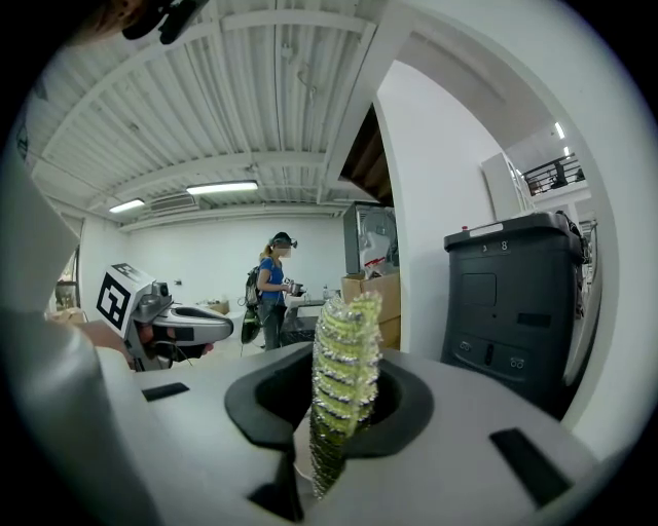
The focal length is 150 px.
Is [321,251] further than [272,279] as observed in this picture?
Yes

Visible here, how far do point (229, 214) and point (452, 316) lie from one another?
3.87 meters

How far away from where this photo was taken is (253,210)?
2.99 metres

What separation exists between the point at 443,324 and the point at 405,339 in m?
0.29

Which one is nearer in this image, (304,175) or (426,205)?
(426,205)

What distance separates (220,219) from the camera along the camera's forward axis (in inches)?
121.59

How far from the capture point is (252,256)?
3222mm

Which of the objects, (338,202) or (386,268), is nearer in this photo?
(386,268)

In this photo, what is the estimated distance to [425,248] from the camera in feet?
2.83

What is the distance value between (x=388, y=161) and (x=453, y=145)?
90.9 centimetres

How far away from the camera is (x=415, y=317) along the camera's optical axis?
0.82 meters

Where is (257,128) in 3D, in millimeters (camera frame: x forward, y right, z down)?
(1440, -942, -1692)

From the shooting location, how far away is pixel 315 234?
357.9 centimetres

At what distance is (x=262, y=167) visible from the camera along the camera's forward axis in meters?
2.03

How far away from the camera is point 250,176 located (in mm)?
2307

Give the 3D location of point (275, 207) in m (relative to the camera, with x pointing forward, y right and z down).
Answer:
(3.091, -1.256, -1.254)

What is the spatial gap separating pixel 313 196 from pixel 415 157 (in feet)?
8.85
